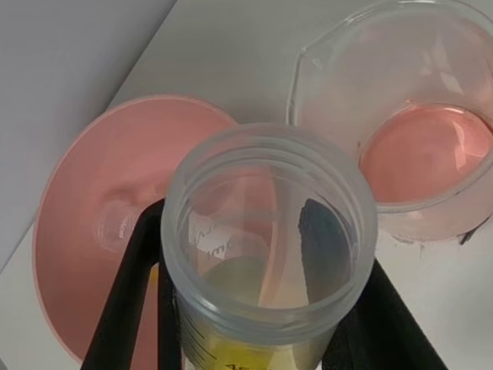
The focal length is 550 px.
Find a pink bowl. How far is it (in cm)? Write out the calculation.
Position in the image: (109, 179)
Edges: (41, 305), (177, 96)
Size in pixels = sqrt((177 - 41)^2 + (305 - 96)^2) = 249 px
Real size: about 13.8 cm
Distance = focal length * real size / size in pixels = 550 * 13.8 / 249 = 30.5 cm
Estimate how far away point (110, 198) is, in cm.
33.9
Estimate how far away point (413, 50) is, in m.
0.22
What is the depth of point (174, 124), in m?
0.30
